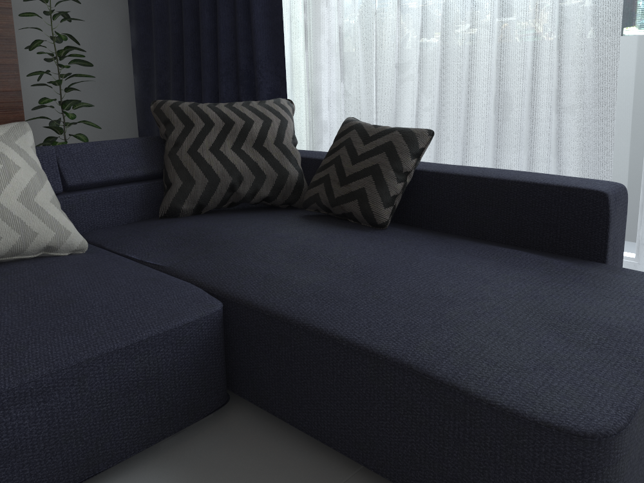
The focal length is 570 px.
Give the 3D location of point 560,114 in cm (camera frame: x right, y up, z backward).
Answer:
(92, 49, -217)

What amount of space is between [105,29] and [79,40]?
208mm

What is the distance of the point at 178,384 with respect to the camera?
130 cm

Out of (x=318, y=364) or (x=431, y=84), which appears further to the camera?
(x=431, y=84)

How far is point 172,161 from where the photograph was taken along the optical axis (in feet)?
6.94

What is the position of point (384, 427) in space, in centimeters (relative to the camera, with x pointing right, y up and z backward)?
(12, -36, -114)

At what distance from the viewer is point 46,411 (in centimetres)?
108

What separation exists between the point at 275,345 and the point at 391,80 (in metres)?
1.81

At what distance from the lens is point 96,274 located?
4.96ft

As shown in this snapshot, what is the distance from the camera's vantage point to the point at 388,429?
1.13 meters

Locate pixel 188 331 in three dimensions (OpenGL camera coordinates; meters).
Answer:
(-0.30, -0.20, -1.29)

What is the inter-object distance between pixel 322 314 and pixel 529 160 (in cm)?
144

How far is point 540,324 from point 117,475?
94cm

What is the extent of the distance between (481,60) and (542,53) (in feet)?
0.89

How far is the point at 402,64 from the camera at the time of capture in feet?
8.55

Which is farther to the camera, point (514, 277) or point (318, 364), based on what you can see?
point (514, 277)

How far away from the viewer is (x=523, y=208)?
1720 mm

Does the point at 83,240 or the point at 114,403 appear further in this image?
the point at 83,240

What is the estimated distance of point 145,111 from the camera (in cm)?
413

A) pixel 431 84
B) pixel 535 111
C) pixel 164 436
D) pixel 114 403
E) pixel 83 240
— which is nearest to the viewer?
pixel 114 403

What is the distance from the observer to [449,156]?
259cm

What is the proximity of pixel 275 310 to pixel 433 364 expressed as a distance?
0.40m

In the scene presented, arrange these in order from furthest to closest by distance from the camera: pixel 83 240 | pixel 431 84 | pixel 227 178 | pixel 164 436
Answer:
pixel 431 84
pixel 227 178
pixel 83 240
pixel 164 436
